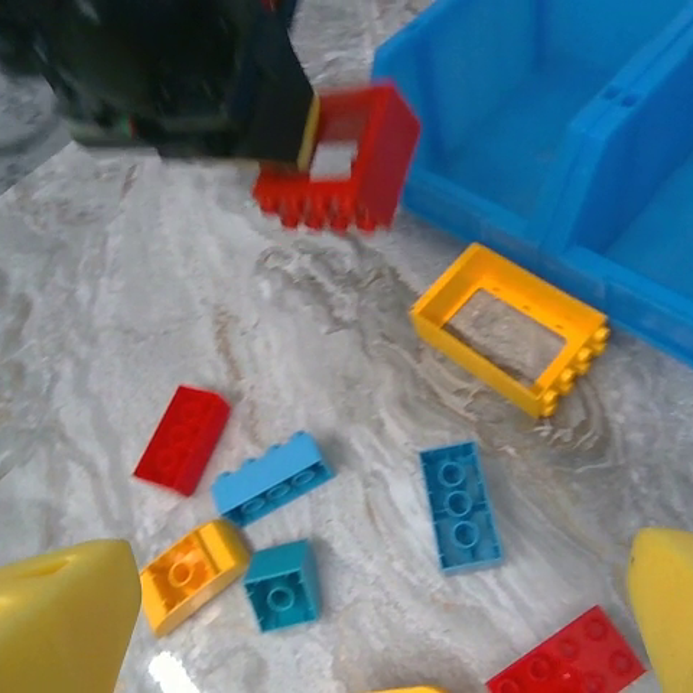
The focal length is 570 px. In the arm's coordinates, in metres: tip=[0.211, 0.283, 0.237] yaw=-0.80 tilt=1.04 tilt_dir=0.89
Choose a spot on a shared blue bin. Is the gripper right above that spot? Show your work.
Shared blue bin: at (638, 150)
Spot straight below the gripper: (473, 664)
Gap right in the image ~ 0.127 m
Gap up in the image ~ 0.247 m
Image right, in the arm's axes = (cos(yaw), sin(yaw)) = (cos(-0.80), sin(-0.80)) = (0.697, -0.717)
Image up, in the arm's axes = (-sin(yaw), cos(yaw)) = (0.717, 0.697)
Move = gap right * image right + gap up * image up = 0.127 * (0.697, -0.717) + 0.247 * (0.717, 0.697) = (0.266, 0.081) m
New position = tip + move = (0.211, 0.283) + (0.266, 0.081) = (0.477, 0.364) m
Length of the move = sqrt(0.266**2 + 0.081**2) = 0.278 m
Lined up (within 0.02 m)? 0.278 >= 0.02, so no
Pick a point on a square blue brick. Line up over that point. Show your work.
Square blue brick: at (282, 583)
Spot straight below the gripper: (473, 664)
Gap right in the image ~ -0.092 m
Gap up in the image ~ 0.038 m
Image right, in the arm's axes = (cos(yaw), sin(yaw)) = (cos(-0.80), sin(-0.80)) = (0.697, -0.717)
Image up, in the arm's axes = (-sin(yaw), cos(yaw)) = (0.717, 0.697)
Move = gap right * image right + gap up * image up = -0.092 * (0.697, -0.717) + 0.038 * (0.717, 0.697) = (-0.037, 0.092) m
New position = tip + move = (0.211, 0.283) + (-0.037, 0.092) = (0.174, 0.375) m
Length of the move = sqrt((-0.037)**2 + 0.092**2) = 0.099 m
Already lined up (within 0.02 m)? 0.099 >= 0.02, so no
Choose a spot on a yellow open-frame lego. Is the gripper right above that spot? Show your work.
Yellow open-frame lego: at (481, 270)
Spot straight below the gripper: (473, 664)
Gap right in the image ~ 0.031 m
Gap up in the image ~ 0.226 m
Image right, in the arm's axes = (cos(yaw), sin(yaw)) = (cos(-0.80), sin(-0.80)) = (0.697, -0.717)
Image up, in the arm's axes = (-sin(yaw), cos(yaw)) = (0.717, 0.697)
Move = gap right * image right + gap up * image up = 0.031 * (0.697, -0.717) + 0.226 * (0.717, 0.697) = (0.184, 0.135) m
New position = tip + move = (0.211, 0.283) + (0.184, 0.135) = (0.395, 0.418) m
Length of the move = sqrt(0.184**2 + 0.135**2) = 0.228 m
Lined up (within 0.02 m)? 0.228 >= 0.02, so no
